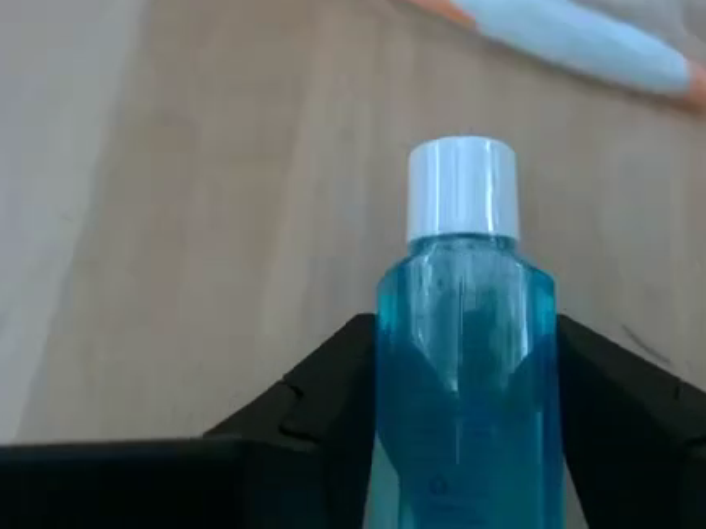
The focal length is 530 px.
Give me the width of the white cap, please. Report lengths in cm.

2.0 centimetres

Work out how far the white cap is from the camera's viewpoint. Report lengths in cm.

9.6 centimetres

